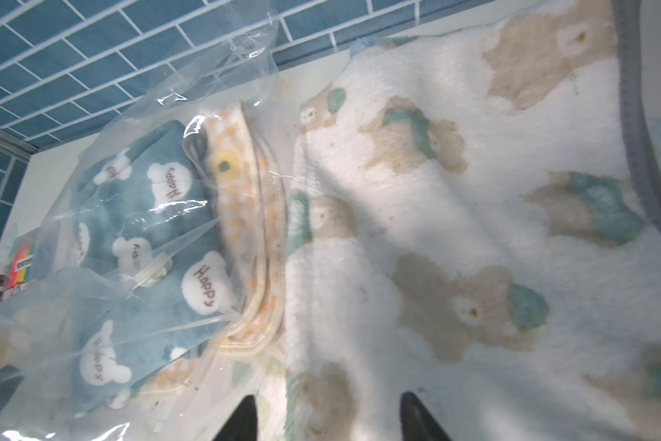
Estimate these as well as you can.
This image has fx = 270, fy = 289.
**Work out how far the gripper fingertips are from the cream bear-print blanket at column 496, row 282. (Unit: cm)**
12.9 cm.

